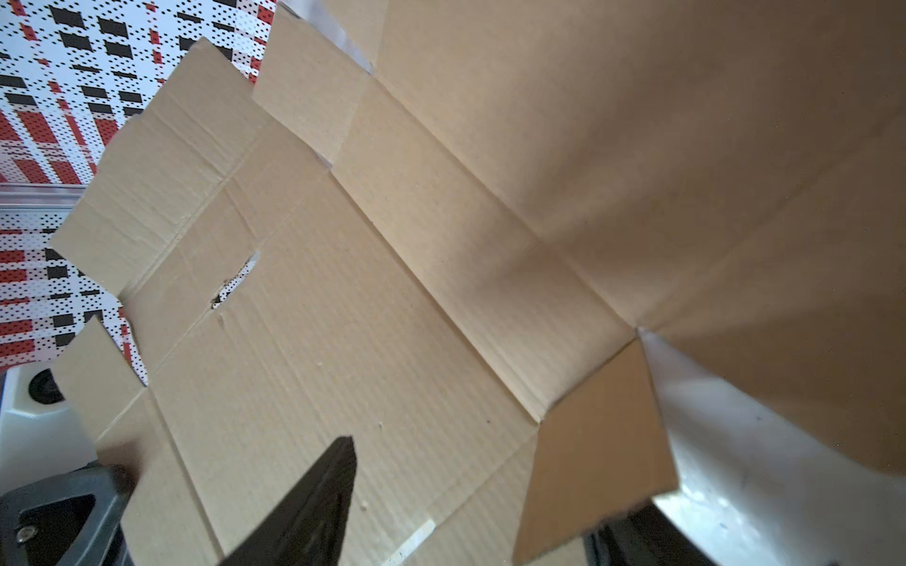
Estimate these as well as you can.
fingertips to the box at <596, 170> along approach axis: 4 cm
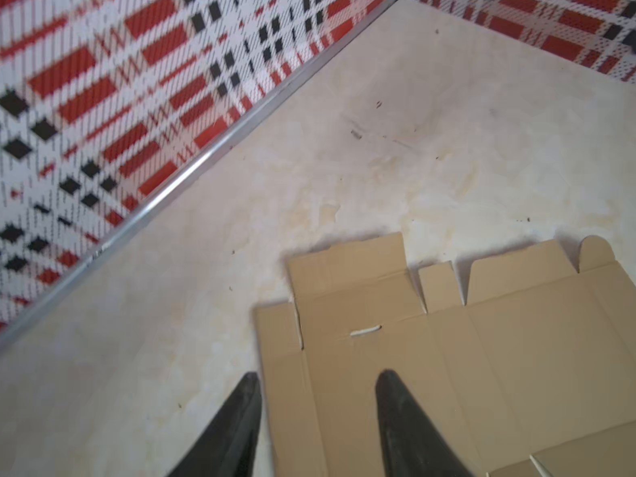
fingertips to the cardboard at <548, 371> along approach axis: 14 cm
